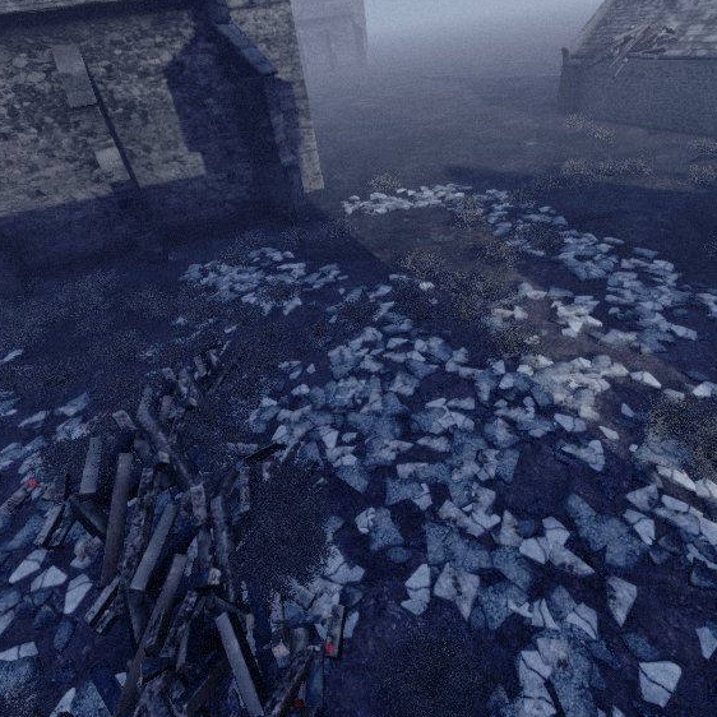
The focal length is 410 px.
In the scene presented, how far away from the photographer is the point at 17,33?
10.7 metres

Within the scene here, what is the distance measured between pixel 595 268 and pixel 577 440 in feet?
18.7

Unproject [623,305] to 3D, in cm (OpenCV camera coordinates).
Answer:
(593, -120, 888)

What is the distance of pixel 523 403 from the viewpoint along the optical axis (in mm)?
7172

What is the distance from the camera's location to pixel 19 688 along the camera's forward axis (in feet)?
15.9

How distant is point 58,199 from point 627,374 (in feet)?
53.8

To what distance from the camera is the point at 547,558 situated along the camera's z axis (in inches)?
205

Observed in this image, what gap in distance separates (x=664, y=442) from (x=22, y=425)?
38.6 feet

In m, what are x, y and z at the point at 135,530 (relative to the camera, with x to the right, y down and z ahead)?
(-3.13, 2.41, 5.99)

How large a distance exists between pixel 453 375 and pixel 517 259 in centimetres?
470

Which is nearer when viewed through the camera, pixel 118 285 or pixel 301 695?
pixel 301 695

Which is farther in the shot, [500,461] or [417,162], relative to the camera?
[417,162]

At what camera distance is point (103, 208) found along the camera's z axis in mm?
13627

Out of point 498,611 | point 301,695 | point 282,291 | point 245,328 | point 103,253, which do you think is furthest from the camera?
point 103,253

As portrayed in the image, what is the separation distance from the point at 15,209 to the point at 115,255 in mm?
2853

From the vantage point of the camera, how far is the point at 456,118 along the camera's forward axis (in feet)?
85.4

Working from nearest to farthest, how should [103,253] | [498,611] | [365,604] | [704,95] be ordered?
[498,611] → [365,604] → [103,253] → [704,95]

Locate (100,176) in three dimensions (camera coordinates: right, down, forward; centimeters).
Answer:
(-822, -584, 1308)

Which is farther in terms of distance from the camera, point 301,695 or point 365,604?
point 365,604

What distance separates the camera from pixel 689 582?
15.7 ft

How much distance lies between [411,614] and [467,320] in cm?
571

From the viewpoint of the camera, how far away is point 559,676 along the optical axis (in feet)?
14.2

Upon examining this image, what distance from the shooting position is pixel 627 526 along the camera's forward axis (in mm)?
5331
